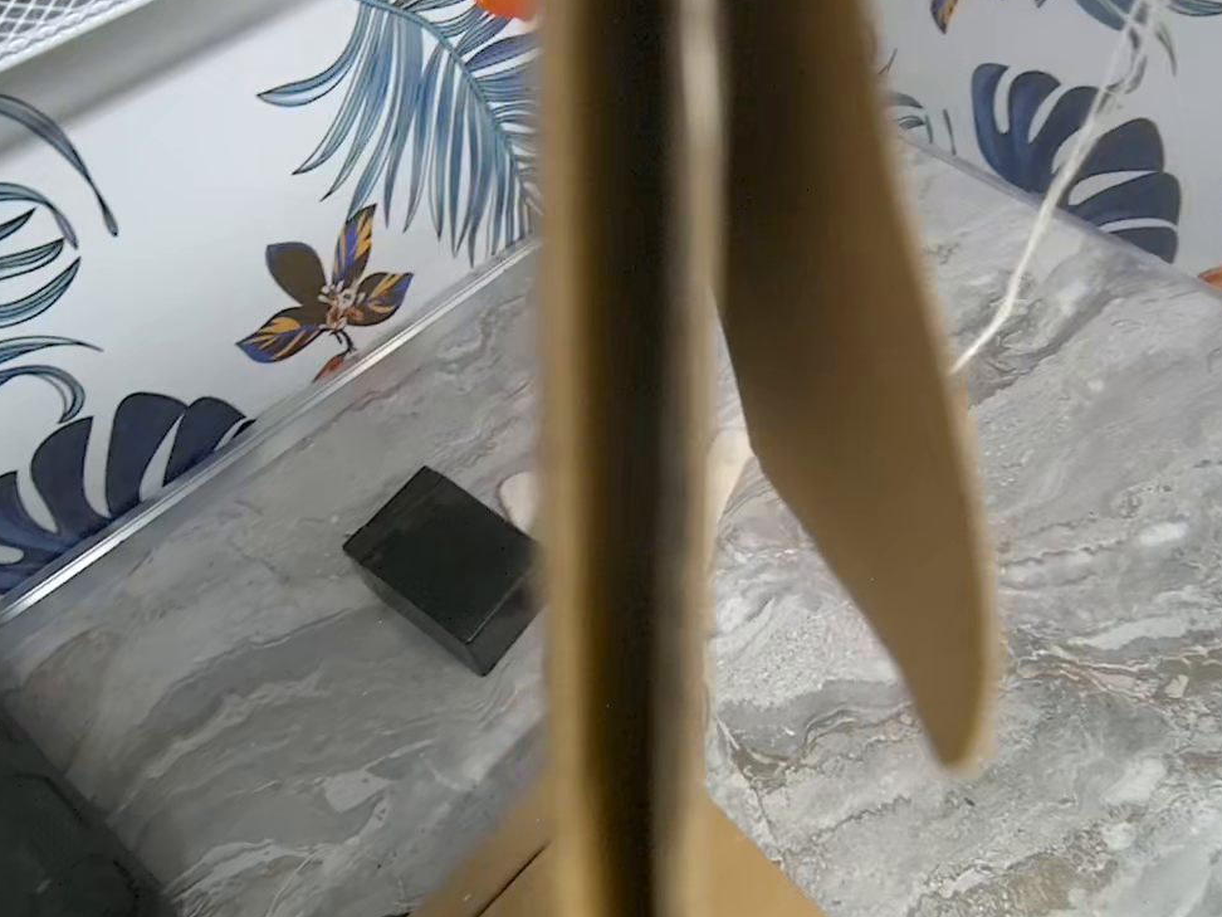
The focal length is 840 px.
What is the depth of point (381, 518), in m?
0.50
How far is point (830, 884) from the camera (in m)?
0.42
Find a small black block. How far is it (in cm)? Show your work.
Position in the image: (445, 559)
Edge pixels: (409, 617), (493, 511)
Apparent size = √((493 - 409)² + (617 - 511)²) = 135 px
Actual size ≈ 7.3 cm
Distance = focal length · actual size / apparent size = 840 · 7.3 / 135 = 45.4 cm
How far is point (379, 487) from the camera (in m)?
0.56
